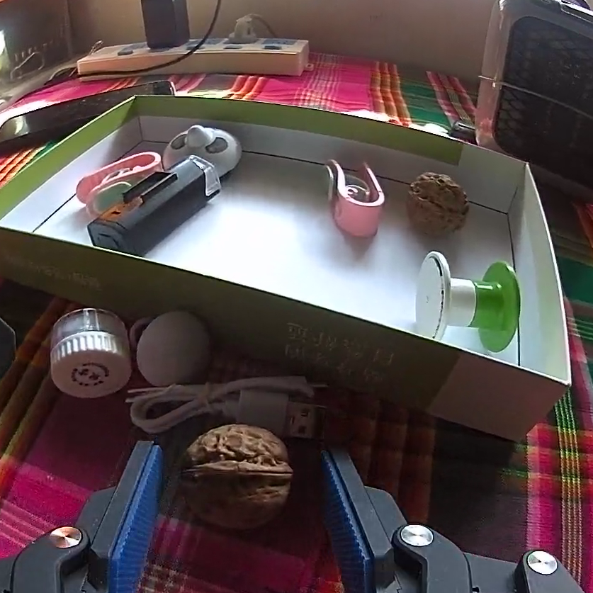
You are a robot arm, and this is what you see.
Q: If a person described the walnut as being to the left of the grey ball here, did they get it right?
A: no
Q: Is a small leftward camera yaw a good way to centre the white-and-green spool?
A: no
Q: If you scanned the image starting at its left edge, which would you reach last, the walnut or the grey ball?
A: the walnut
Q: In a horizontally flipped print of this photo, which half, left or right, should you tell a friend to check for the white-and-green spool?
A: left
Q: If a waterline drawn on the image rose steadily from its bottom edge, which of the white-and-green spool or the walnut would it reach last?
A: the walnut
